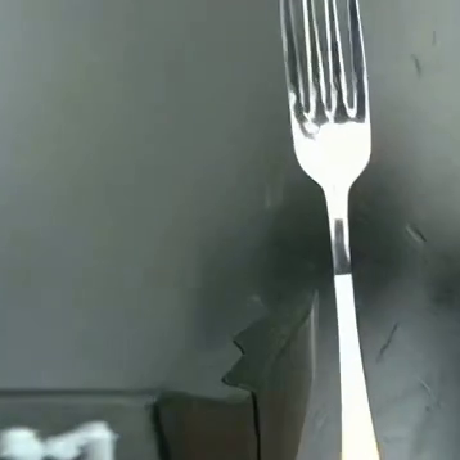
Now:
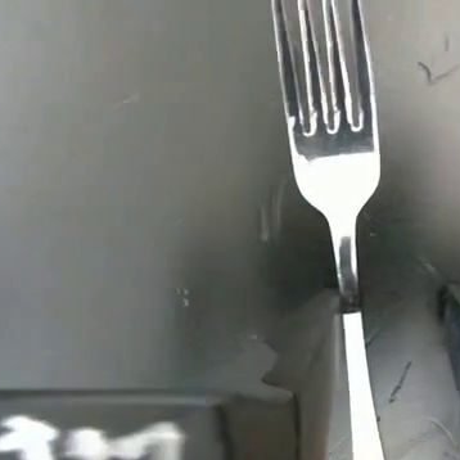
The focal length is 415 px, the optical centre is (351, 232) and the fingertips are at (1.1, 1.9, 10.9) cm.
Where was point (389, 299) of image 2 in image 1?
[379, 268]
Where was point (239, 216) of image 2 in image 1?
[243, 197]
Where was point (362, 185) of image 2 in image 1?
[356, 156]
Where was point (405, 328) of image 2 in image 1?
[393, 293]
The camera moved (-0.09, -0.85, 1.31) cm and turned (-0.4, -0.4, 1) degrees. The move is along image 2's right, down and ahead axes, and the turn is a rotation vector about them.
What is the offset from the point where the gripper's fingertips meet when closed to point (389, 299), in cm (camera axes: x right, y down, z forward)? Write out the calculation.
In image 1: (379, 268)
Lens distortion: small
With the camera's turn undone = (379, 268) rotated by (0.4, 0.4, -1) degrees = (382, 265)
Shift in y = 265 - 299 = -34 px
Pixels from centre = 265 - 232 = 33 px
Depth = (focal length × move down - pixels from centre × move ahead) / shift = (415 × (-0.85) - 33 × 1.31) / (-34) = (-352.75 - 43.23) / (-34) = -395.98 / (-34) = 11.6 cm
Right of the camera = (x - centre x) × depth / focal length = (389 - 351) × 11.6 / 415 = 1.1 cm
Down from the camera = (y - centre y) × depth / focal length = (299 - 232) × 11.6 / 415 = 1.9 cm
From the fingertips = (right, down, depth) - fingertips = (1.1, 1.9, 11.6) - (1.1, 1.9, 10.9) = (0.0, 0.0, 0.7) cm
Between the fingers? maybe
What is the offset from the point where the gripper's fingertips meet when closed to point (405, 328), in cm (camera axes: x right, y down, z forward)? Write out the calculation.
In image 1: (393, 293)
Lens distortion: small
With the camera's turn undone = (393, 293) rotated by (0.4, 0.4, -1) degrees = (397, 289)
Shift in y = 289 - 328 = -39 px
Pixels from centre = 289 - 232 = 57 px
Depth = (focal length × move down - pixels from centre × move ahead) / shift = (415 × (-0.85) - 57 × 1.31) / (-39) = (-352.75 - 74.67) / (-39) = -427.42 / (-39) = 11.0 cm
Right of the camera = (x - centre x) × depth / focal length = (405 - 351) × 11.0 / 415 = 1.4 cm
Down from the camera = (y - centre y) × depth / focal length = (328 - 232) × 11.0 / 415 = 2.5 cm
From the fingertips = (right, down, depth) - fingertips = (1.4, 2.5, 11.0) - (1.1, 1.9, 10.9) = (0.3, 0.6, 0.1) cm
Between the fingers? yes
